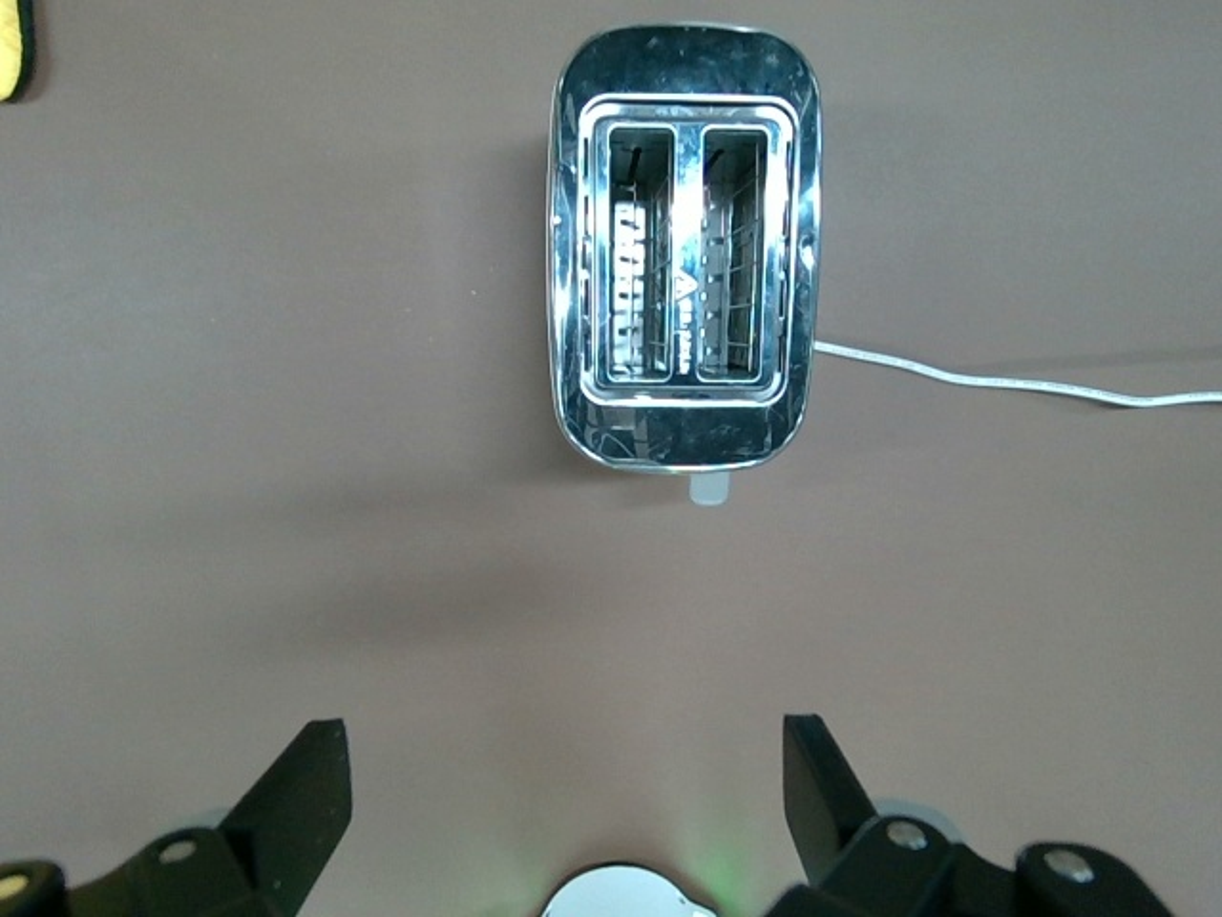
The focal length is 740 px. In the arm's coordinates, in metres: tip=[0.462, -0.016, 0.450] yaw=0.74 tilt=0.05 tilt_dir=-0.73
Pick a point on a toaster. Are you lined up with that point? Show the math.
Toaster: at (684, 287)
Going straight down, the gripper lands at: (594, 444)
Offset right in the picture ≈ 0.056 m
Offset up in the picture ≈ 0.114 m
Picture right, in the arm's axes = (cos(yaw), sin(yaw)) = (cos(0.74), sin(0.74)) = (0.738, 0.674)
Picture up, in the arm's axes = (-sin(yaw), cos(yaw)) = (-0.674, 0.738)
Move = offset right × picture right + offset up × picture up = 0.056 × (0.738, 0.674) + 0.114 × (-0.674, 0.738) = (-0.036, 0.122) m
Target = tip + move = (0.462, -0.016) + (-0.036, 0.122) = (0.426, 0.106) m
Distance to move = √((-0.036)² + 0.122²) = 0.127 m
Lined up (within 0.02 m)? 0.127 ≥ 0.02, so no
